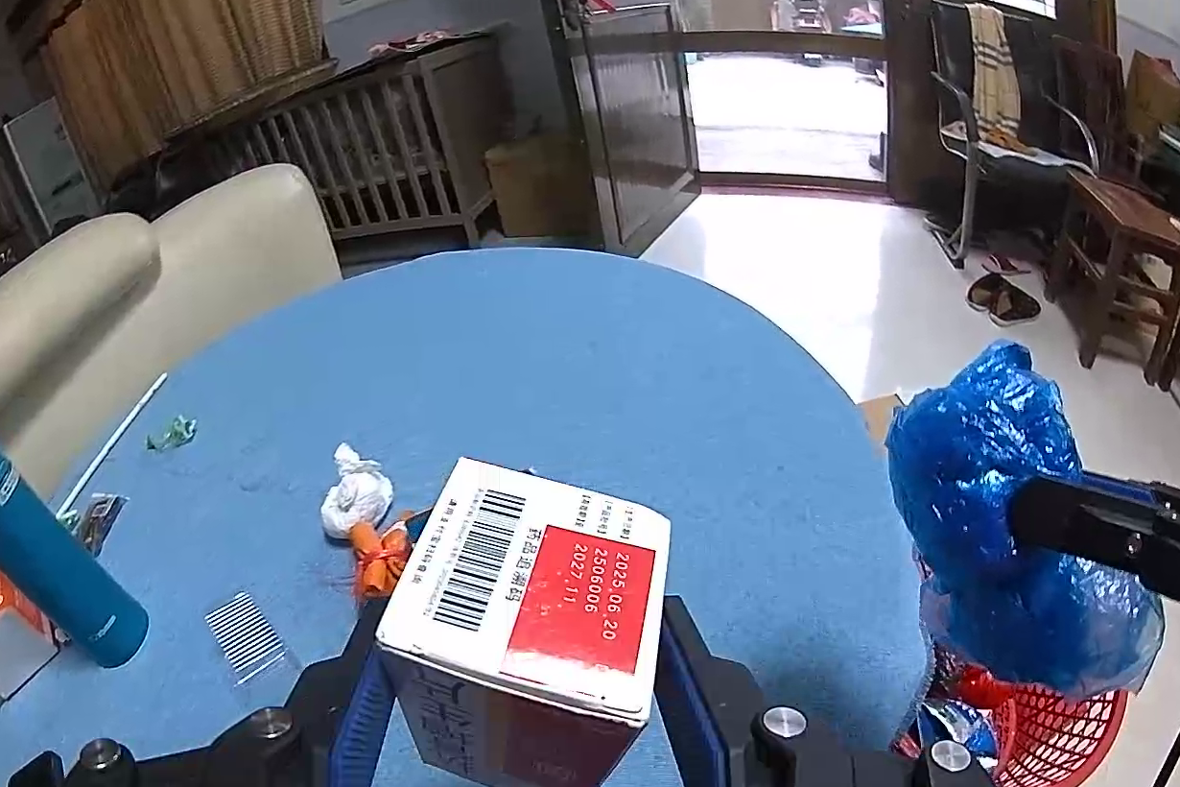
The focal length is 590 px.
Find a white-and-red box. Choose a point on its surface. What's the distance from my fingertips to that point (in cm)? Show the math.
Where the fingertips would meet: pixel (519, 613), depth ≈ 13.1 cm
White-and-red box: pixel (517, 633), depth ≈ 9.3 cm
Forward = object depth - fingertip depth = 9.3 - 13.1 = -3.8 cm
Right of the fingertips ≈ 0.0 cm
Down from the fingertips ≈ -0.7 cm
Total distance = √(forward² + right² + down²) = √((-3.8)² + 0.0² + (-0.7)²) = 3.9 cm
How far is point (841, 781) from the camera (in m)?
0.060
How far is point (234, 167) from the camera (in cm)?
217.7
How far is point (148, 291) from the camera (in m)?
0.701
